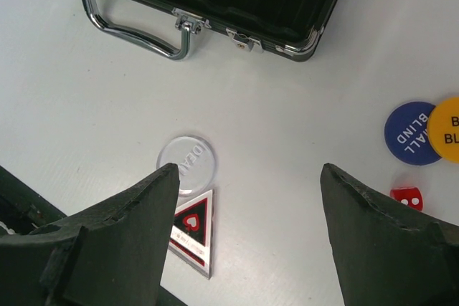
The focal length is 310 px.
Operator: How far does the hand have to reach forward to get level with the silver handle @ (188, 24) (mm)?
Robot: Around 135mm.
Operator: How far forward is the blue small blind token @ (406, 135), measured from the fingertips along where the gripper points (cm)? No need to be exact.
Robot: Around 6cm.
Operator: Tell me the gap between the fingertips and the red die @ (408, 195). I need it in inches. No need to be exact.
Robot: Around 5in.
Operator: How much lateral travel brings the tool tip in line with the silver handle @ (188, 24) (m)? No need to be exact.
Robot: Left by 0.05m.
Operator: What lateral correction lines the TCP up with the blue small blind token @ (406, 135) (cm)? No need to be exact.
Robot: Right by 12cm.
